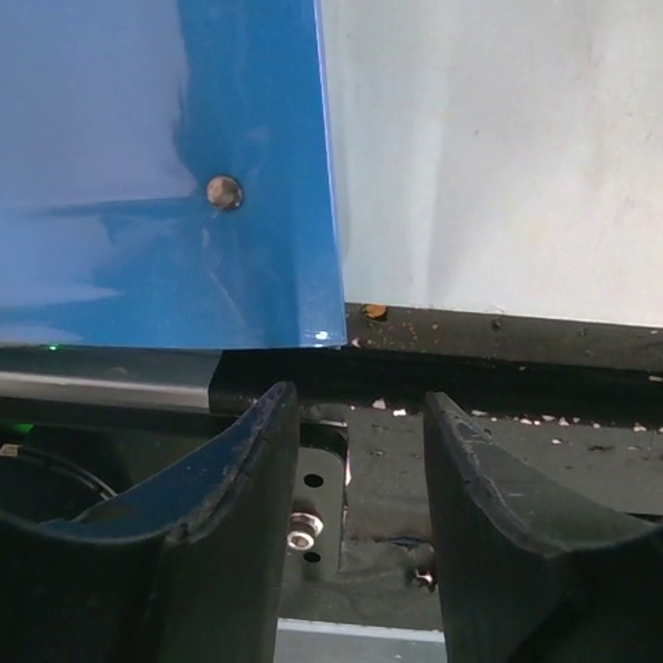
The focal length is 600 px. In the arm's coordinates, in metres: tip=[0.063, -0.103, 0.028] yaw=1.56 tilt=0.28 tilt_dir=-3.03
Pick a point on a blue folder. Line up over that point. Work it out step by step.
Blue folder: at (11, 134)
Going straight down, the gripper lands at: (360, 329)
Offset right in the picture ~ -0.081 m
Offset up in the picture ~ 0.061 m
Picture right, in the arm's axes = (cos(yaw), sin(yaw)) = (cos(1.56), sin(1.56)) = (0.011, 1.000)
Picture up, in the arm's axes = (-sin(yaw), cos(yaw)) = (-1.000, 0.011)
Move = offset right * picture right + offset up * picture up = -0.081 * (0.011, 1.000) + 0.061 * (-1.000, 0.011) = (-0.062, -0.080) m
Goal = tip + move = (0.063, -0.103) + (-0.062, -0.080) = (0.001, -0.183) m
Distance to move = sqrt((-0.062)**2 + (-0.080)**2) = 0.101 m
Lined up to begin with (within 0.02 m)? 0.101 >= 0.02, so no
